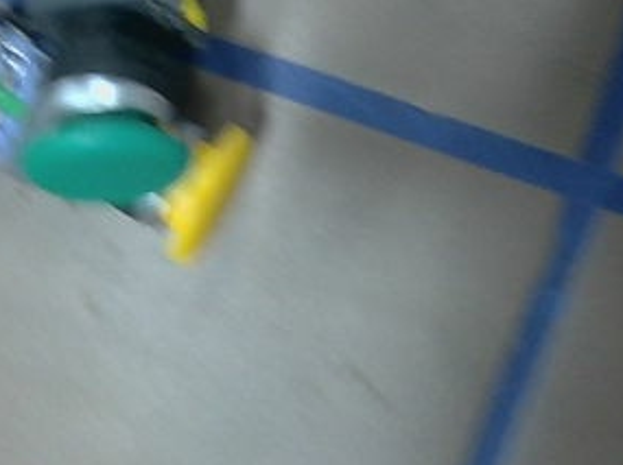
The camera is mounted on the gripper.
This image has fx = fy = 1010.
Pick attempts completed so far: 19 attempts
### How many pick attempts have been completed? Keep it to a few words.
19 attempts

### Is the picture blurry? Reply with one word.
Yes

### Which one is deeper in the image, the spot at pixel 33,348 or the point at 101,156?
The spot at pixel 33,348.

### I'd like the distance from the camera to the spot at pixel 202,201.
I'd estimate 0.273 m.

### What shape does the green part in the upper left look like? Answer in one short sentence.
It looks like a smooth, rounded oval.

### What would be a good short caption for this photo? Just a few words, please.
Blurry gripper above a taped surface

